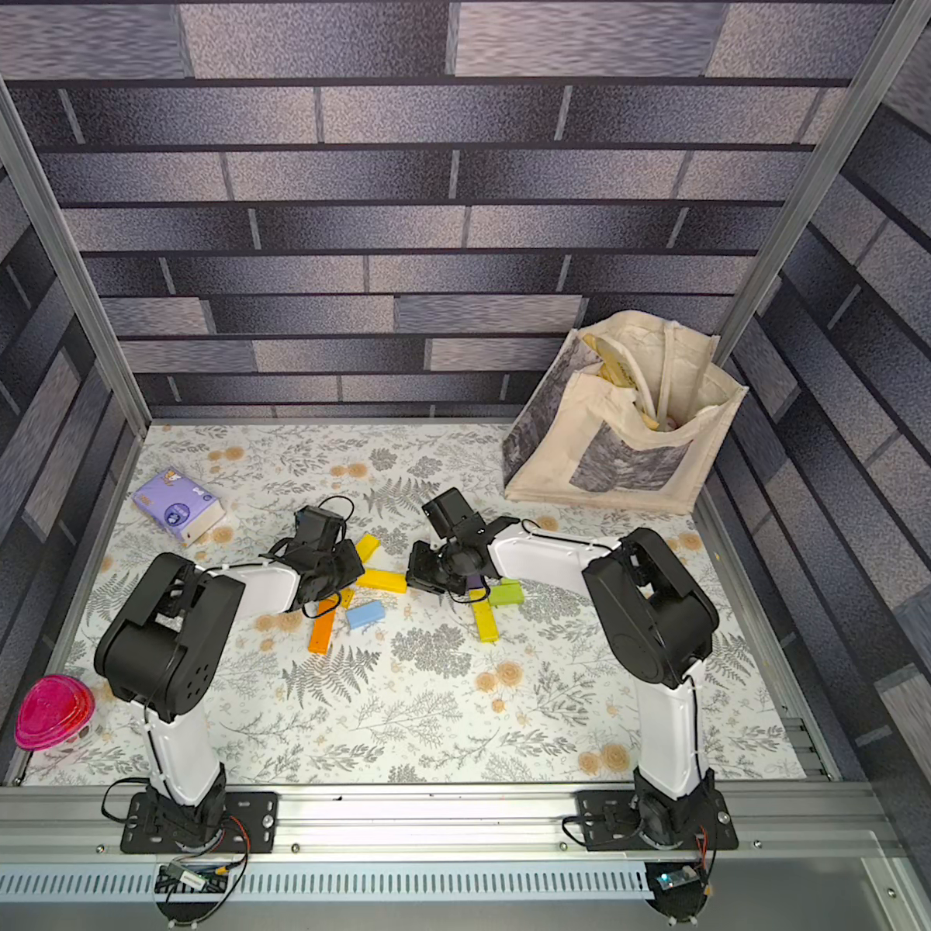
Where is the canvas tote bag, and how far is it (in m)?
(620, 410), 0.889 m
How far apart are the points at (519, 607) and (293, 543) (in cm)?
41.5
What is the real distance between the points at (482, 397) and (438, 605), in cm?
49.4
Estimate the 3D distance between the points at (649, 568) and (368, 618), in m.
0.486
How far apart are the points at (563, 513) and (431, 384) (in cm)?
38.5
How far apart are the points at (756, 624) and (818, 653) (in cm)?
10.8
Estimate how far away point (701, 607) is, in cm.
55.6
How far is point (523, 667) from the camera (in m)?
0.898
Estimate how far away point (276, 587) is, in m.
0.676
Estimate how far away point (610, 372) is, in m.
0.946
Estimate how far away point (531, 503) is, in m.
1.096
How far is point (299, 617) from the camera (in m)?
0.946
